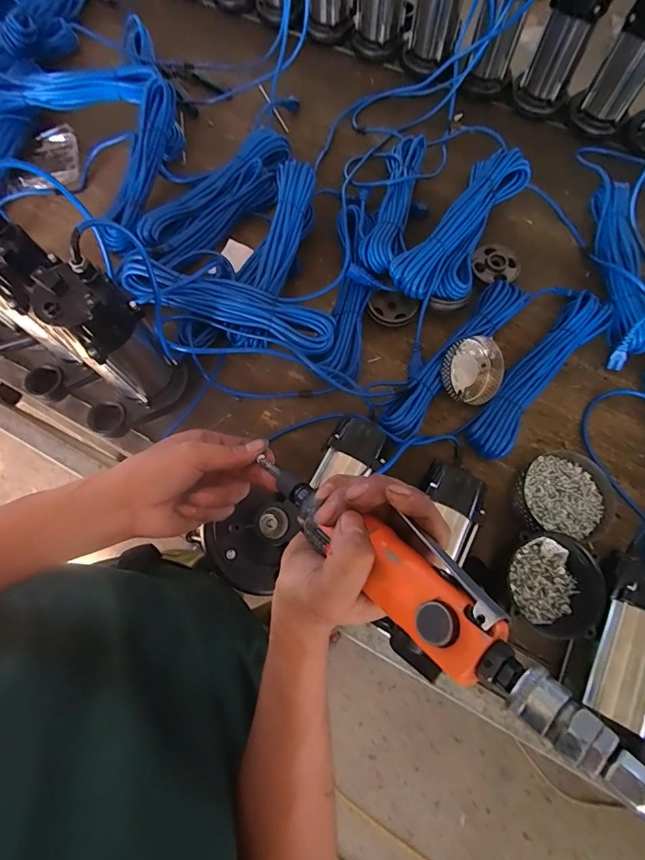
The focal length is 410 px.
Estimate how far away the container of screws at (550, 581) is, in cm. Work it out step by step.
Edge pixels: (558, 535), (557, 640)
True size: about 14.1 cm
Size in the image = sqrt((558 - 557)^2 + (640 - 535)^2) = 105 px
Distance = focal length * true size / size in the image = 410 * 14.1 / 105 = 55.1 cm
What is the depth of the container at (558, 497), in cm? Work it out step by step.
Edge pixels: (512, 497), (615, 497)
True size: about 15.5 cm
Size in the image = 615 - 512 = 103 px
Distance = focal length * true size / size in the image = 410 * 15.5 / 103 = 61.7 cm
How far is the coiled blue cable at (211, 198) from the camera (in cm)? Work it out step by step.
Edge pixels: (150, 254), (289, 148)
True size: about 33.7 cm
Size in the image = sqrt((289 - 150)^2 + (254 - 148)^2) = 175 px
Distance = focal length * true size / size in the image = 410 * 33.7 / 175 = 79.0 cm
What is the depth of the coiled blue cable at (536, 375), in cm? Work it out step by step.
Edge pixels: (597, 297), (476, 453)
True size: about 32.3 cm
Size in the image = sqrt((597 - 476)^2 + (453 - 297)^2) = 197 px
Distance = focal length * true size / size in the image = 410 * 32.3 / 197 = 67.2 cm
